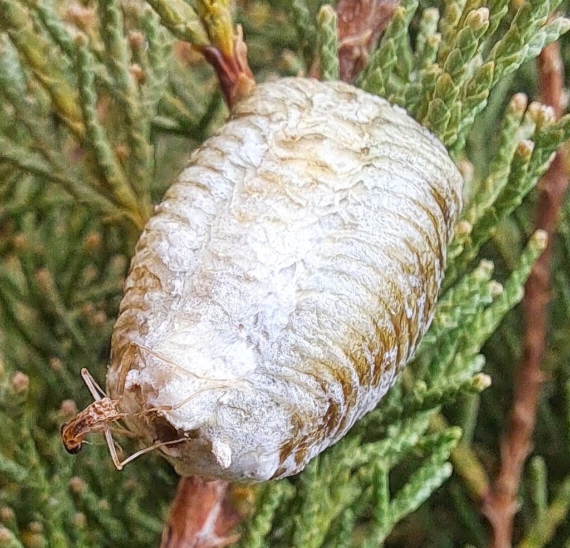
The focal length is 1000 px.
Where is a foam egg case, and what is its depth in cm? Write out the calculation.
Position in the image: (284, 280)
Edges: (175, 468), (386, 103)
Size in pixels = √((386 - 175)² + (468 - 103)²) = 422 px
Physical size ≈ 3.3 cm
Distance from the camera = focal length × physical size / size in pixels = 1000 × 3.3 / 422 = 7.8 cm
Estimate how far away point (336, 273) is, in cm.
7.9
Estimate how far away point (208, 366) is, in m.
0.07
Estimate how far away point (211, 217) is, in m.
0.08
